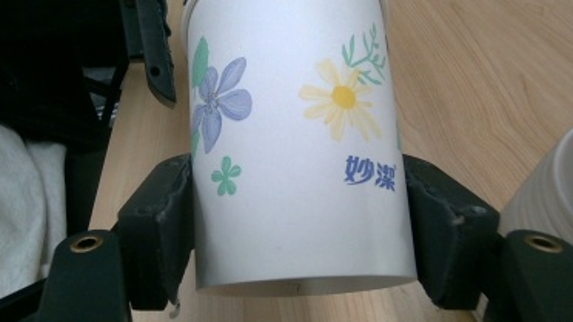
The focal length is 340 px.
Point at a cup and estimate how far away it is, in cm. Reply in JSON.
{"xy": [302, 218], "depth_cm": 6.6}
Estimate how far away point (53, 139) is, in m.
0.343
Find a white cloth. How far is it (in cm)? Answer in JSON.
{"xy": [0, 171], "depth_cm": 28.4}
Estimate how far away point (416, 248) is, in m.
0.079
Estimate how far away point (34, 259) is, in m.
0.235
